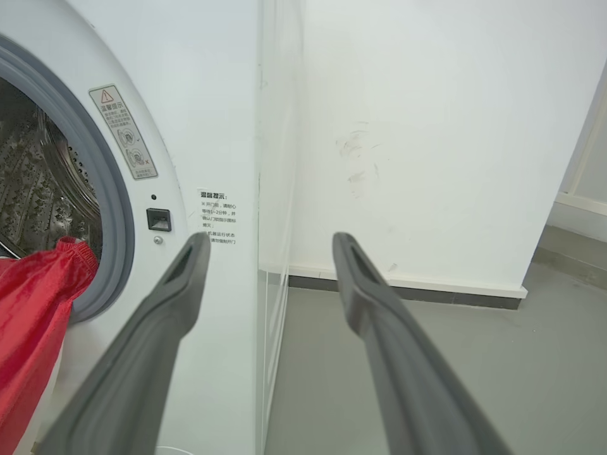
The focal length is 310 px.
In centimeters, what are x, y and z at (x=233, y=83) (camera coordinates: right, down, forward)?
(-4.9, -10.2, 21.3)

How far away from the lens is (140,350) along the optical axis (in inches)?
2.49

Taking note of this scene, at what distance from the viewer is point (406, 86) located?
0.77 metres

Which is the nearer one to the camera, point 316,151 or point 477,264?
point 316,151

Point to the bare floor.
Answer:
(311,354)

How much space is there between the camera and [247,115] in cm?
22.3

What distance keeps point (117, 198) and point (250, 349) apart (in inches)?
7.88

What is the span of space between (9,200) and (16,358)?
0.43 metres

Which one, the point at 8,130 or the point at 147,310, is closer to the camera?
the point at 147,310

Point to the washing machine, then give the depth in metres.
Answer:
(205, 94), 0.217 metres

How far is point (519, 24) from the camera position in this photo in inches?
27.70

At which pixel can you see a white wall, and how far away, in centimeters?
[433, 127], 80.5 centimeters

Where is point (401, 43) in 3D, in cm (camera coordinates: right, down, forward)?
(22.5, -42.5, 73.5)

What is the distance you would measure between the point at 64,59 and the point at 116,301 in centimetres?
24.8

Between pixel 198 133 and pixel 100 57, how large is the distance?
100 mm

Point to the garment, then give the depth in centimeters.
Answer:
[10, 335], 30.0 centimeters

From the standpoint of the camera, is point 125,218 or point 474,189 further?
point 474,189

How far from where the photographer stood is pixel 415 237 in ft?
3.01

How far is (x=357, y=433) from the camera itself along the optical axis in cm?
60.6

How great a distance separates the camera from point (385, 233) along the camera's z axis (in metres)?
0.92

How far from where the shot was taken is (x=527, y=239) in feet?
2.97
